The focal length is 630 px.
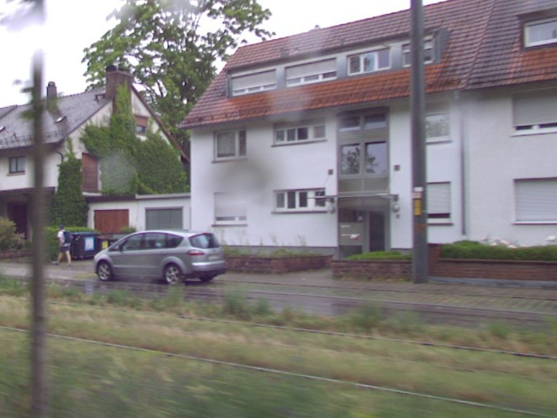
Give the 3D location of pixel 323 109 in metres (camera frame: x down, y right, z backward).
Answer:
(-3.78, 1.68, -25.83)

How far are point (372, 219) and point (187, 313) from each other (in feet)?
47.6

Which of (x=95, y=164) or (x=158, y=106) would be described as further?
(x=158, y=106)

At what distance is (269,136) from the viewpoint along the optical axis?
2769 centimetres

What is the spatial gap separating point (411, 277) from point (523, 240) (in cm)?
539

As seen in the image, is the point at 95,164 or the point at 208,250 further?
the point at 95,164

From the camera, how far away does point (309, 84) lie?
28081 mm

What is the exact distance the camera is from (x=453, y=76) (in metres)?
24.3

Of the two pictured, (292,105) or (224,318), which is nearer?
(224,318)

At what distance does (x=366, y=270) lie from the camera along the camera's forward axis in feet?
66.2

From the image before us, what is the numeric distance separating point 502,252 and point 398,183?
678 centimetres

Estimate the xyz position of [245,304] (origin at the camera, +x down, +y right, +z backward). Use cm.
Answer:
(175, -63, -1207)

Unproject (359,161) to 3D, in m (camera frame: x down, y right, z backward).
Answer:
(-1.77, 2.99, -25.84)

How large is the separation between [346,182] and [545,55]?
7.68m

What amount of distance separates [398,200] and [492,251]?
636 cm

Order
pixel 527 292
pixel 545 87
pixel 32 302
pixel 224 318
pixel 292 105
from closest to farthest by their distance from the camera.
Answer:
pixel 224 318
pixel 32 302
pixel 527 292
pixel 545 87
pixel 292 105

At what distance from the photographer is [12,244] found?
3095cm

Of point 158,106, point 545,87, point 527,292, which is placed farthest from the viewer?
point 158,106

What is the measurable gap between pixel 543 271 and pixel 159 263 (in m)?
10.1

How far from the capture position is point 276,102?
2783 cm

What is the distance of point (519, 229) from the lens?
2305cm

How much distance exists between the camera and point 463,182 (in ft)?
78.8

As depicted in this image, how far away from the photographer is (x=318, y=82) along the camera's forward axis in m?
27.9
